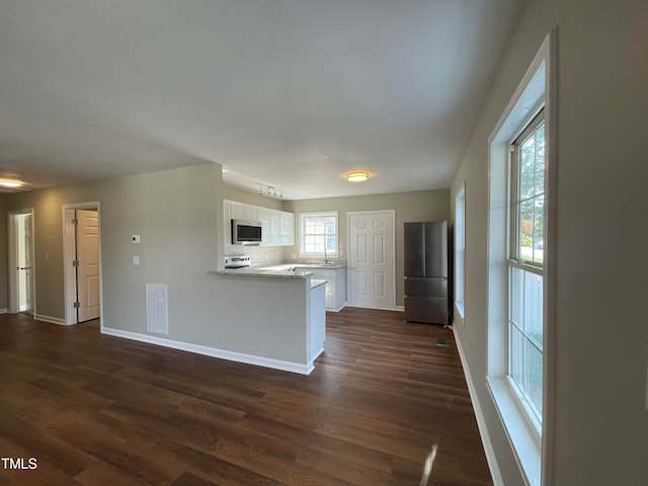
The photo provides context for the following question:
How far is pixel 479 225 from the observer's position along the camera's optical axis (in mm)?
2027

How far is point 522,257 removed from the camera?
1445 mm

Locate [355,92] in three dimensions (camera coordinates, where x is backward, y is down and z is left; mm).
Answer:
(-1700, -993, -211)

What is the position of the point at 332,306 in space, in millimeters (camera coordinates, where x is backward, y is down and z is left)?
(-5191, 1276, -174)

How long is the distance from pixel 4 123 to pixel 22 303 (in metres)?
5.40

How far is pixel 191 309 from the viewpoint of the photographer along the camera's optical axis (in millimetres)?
3338

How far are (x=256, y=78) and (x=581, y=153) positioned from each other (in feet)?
5.19

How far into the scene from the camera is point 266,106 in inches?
73.5

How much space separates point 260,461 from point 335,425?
60cm

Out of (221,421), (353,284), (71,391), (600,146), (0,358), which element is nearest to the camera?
(600,146)

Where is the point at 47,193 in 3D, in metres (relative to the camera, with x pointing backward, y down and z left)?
(-4.53, -0.86, 4.87)

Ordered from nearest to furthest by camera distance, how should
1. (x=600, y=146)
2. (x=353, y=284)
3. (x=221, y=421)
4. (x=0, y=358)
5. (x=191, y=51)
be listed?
1. (x=600, y=146)
2. (x=191, y=51)
3. (x=221, y=421)
4. (x=0, y=358)
5. (x=353, y=284)

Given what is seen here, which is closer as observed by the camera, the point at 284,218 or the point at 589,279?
the point at 589,279

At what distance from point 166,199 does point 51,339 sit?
2715 mm

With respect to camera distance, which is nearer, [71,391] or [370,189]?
[71,391]

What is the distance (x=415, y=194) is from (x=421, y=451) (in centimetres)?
434

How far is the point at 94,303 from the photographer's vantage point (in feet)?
15.8

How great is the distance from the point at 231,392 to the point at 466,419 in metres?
2.05

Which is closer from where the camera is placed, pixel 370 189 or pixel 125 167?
pixel 125 167

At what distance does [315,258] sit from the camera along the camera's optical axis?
19.9ft

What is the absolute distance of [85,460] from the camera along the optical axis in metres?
1.69

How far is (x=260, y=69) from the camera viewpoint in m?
1.47

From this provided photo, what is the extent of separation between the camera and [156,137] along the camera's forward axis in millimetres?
2375
